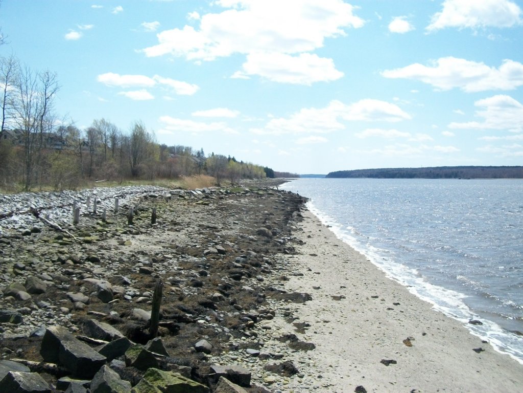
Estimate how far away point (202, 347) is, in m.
7.664
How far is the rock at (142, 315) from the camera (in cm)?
849.2
